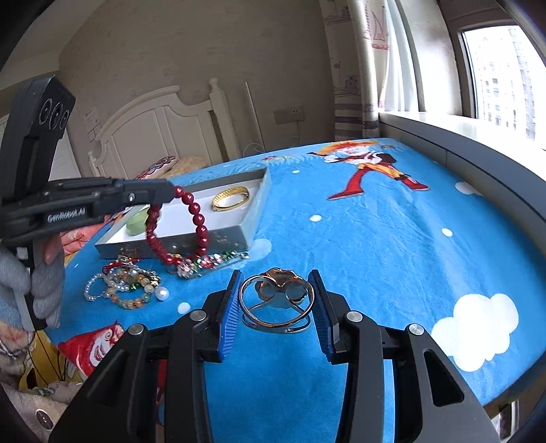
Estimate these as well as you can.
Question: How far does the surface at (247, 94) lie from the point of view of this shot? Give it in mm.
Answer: ~1019 millimetres

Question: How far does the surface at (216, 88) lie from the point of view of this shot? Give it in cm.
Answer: ~102 centimetres

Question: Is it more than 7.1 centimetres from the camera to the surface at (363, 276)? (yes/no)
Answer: yes

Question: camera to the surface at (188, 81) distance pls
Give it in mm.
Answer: ~1033 millimetres

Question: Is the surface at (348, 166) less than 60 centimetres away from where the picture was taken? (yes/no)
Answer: yes

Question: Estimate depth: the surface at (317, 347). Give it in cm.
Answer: ~11 centimetres

